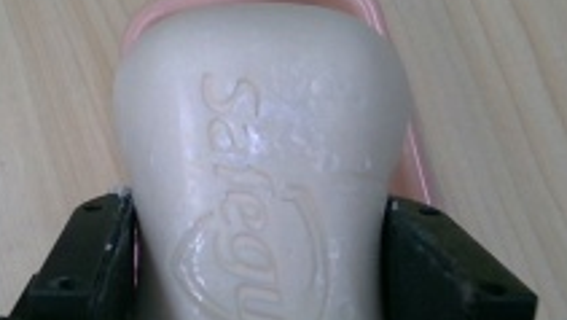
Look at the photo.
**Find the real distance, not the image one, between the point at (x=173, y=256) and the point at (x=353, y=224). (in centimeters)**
Approximately 2.3 cm.

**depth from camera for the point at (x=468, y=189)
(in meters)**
Approximately 0.220 m.

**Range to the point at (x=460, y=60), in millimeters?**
Approximately 232 mm.

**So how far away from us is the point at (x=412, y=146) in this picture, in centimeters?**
Approximately 18.7 cm.

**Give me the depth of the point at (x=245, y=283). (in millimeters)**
Approximately 69 mm.

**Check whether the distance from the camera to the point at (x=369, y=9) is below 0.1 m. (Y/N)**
N.

